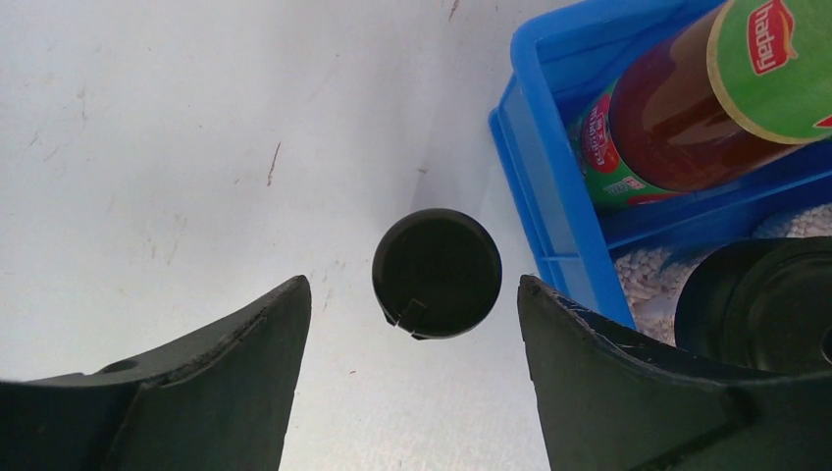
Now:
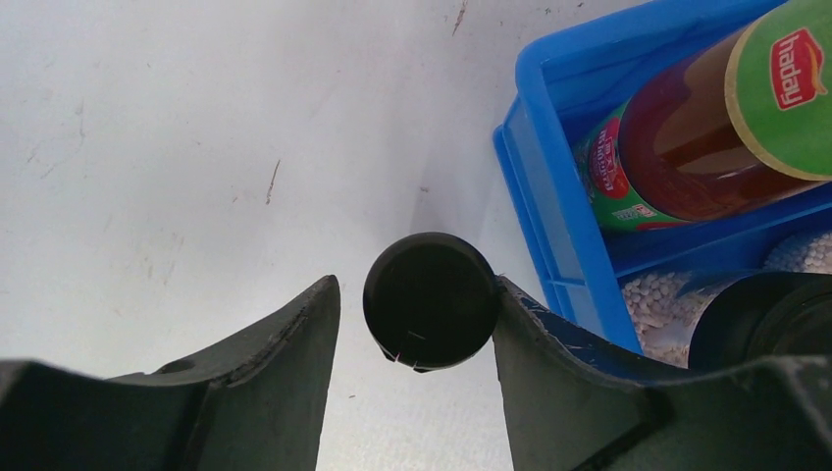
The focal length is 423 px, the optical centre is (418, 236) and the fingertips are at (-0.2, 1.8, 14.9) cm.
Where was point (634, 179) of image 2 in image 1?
[624, 151]
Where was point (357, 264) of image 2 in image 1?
[358, 244]
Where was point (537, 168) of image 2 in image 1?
[531, 146]
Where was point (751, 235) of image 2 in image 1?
[736, 213]
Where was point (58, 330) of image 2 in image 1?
[63, 310]
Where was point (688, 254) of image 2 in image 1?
[675, 227]
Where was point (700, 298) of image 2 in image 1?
[684, 269]
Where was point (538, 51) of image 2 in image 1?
[532, 30]
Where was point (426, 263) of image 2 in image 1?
[432, 238]
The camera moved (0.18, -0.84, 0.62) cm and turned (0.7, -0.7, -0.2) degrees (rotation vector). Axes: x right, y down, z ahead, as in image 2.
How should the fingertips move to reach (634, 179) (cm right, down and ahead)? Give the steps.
In image 1: (624, 151)
Lens distortion: small
Without the rotation = (624, 151) rotated by (-0.7, 0.7, 0.2) degrees = (630, 157)
Parallax in y = 157 - 179 = -22 px
Pixels from centre = 157 - 236 = -79 px
Depth = (focal length * move down - pixels from centre * move ahead) / parallax = (423 * (-0.84) - (-79) * 0.62) / (-22) = (-355.32 - (-48.98)) / (-22) = -306.34 / (-22) = 13.9 cm
Right of the camera = (x - centre x) * depth / focal length = (634 - 418) * 13.9 / 423 = 7.1 cm
Down from the camera = (y - centre y) * depth / focal length = (179 - 236) * 13.9 / 423 = -1.9 cm
From the fingertips = (right, down, depth) - fingertips = (7.1, -1.9, 13.9) - (-0.2, 1.8, 14.9) = (7.3, -3.7, -1.0) cm
Between the fingers? no
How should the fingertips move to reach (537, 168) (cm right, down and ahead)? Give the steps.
In image 1: (531, 146)
Lens distortion: small
Without the rotation = (531, 146) rotated by (-0.7, 0.7, 0.2) degrees = (537, 152)
Parallax in y = 152 - 168 = -16 px
Pixels from centre = 152 - 236 = -84 px
Depth = (focal length * move down - pixels from centre * move ahead) / parallax = (423 * (-0.84) - (-84) * 0.62) / (-16) = (-355.32 - (-52.08)) / (-16) = -303.24 / (-16) = 19.0 cm
Right of the camera = (x - centre x) * depth / focal length = (537 - 418) * 19.0 / 423 = 5.3 cm
Down from the camera = (y - centre y) * depth / focal length = (168 - 236) * 19.0 / 423 = -3.1 cm
From the fingertips = (right, down, depth) - fingertips = (5.3, -3.1, 19.0) - (-0.2, 1.8, 14.9) = (5.5, -4.9, 4.1) cm
Between the fingers? no
